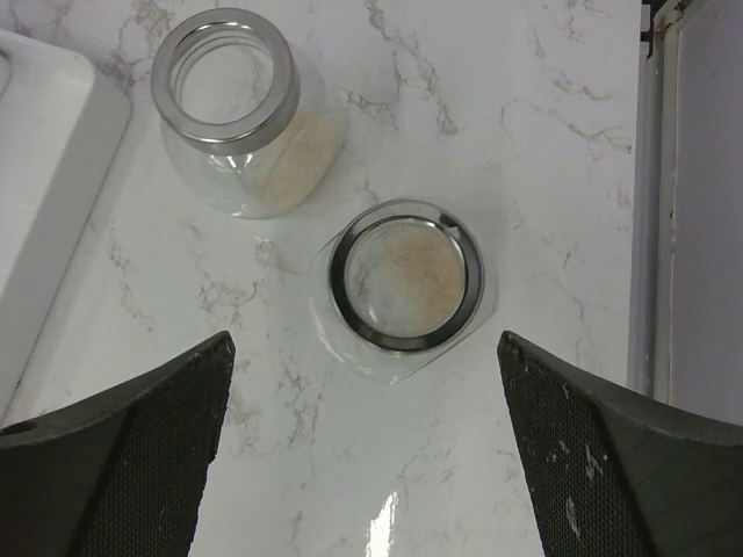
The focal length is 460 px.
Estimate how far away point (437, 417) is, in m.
0.29
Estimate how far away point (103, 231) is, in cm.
31.4
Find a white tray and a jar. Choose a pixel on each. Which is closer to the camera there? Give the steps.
White tray: at (52, 128), depth: about 32.1 cm
Jar: at (253, 121), depth: about 20.6 cm
Compare the depths: 20.6 < 32.1
Answer: jar
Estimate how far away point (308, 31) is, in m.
0.33
